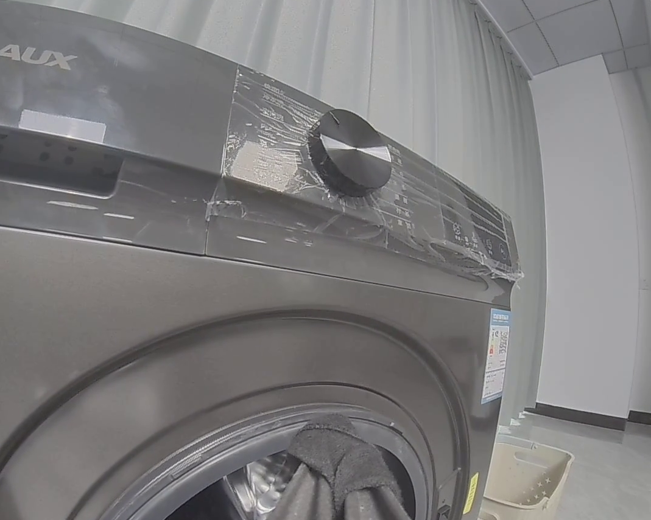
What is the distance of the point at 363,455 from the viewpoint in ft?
0.25

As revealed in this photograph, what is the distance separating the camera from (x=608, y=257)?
1.86m

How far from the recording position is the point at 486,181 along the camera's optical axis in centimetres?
159.9

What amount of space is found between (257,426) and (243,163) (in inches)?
5.96

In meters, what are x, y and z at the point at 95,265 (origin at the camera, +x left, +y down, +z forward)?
(0.105, 0.001, 0.126)

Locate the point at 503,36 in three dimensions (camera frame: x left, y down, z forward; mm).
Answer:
(-1500, -1955, 2185)

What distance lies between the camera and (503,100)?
195.0 centimetres

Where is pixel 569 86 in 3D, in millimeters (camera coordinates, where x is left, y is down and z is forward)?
(-2180, -1621, 2233)

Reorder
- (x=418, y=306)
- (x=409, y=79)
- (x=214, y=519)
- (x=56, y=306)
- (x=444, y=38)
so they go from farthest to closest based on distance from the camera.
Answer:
(x=444, y=38) → (x=409, y=79) → (x=214, y=519) → (x=418, y=306) → (x=56, y=306)

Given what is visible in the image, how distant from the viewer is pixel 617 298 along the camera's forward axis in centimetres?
175.4

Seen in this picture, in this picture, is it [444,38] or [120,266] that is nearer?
[120,266]

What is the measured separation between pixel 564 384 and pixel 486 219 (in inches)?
98.18

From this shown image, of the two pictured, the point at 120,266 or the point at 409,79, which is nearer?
the point at 120,266

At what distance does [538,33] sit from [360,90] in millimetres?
2410

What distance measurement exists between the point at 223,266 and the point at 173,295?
1.18 inches

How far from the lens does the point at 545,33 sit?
205.2 cm

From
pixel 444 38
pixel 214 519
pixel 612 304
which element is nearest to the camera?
pixel 214 519

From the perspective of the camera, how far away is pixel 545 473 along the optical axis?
66.5 cm

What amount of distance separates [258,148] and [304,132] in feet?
0.13

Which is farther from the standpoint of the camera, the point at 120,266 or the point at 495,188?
the point at 495,188

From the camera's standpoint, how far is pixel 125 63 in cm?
13.6

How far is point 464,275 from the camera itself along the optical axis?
0.963 ft

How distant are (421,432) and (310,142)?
0.27 m
